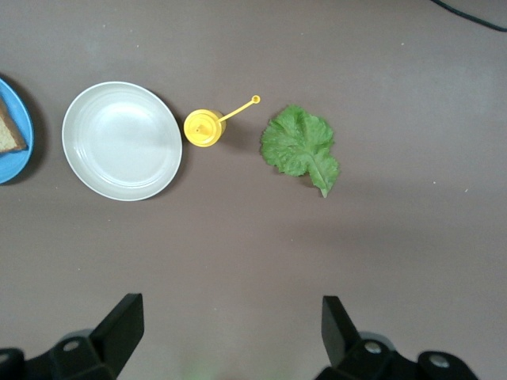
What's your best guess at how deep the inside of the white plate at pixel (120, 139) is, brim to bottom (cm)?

1.9

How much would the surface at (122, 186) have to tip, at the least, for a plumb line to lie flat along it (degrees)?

66

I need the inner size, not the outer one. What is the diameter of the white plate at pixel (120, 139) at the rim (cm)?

18.7

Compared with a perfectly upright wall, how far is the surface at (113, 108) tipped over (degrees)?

82

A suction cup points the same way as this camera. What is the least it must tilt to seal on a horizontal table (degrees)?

15

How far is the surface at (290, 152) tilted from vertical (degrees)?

78

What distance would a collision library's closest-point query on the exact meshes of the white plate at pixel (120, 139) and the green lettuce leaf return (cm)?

13.4

